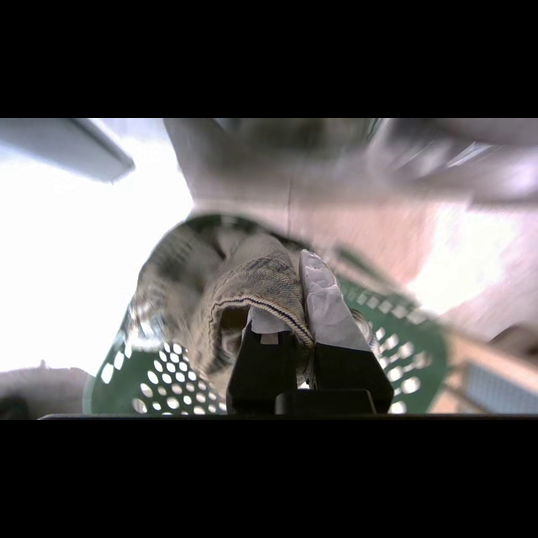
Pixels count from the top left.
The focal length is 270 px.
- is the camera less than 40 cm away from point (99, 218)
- no
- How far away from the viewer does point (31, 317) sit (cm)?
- Its depth is about 51.2 cm.
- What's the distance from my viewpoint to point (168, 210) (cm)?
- Point (168, 210) sits about 53.3 cm away.
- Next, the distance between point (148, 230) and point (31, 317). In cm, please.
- They're about 26.8 cm apart.
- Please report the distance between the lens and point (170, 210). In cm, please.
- Close to 53.2 cm.
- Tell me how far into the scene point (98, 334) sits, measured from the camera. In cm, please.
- About 54.2 cm.
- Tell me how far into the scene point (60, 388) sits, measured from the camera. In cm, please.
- About 53.5 cm.
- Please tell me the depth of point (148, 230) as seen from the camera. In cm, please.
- I'd say 53.9 cm.
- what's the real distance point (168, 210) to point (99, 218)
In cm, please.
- I'd say 12.7 cm.
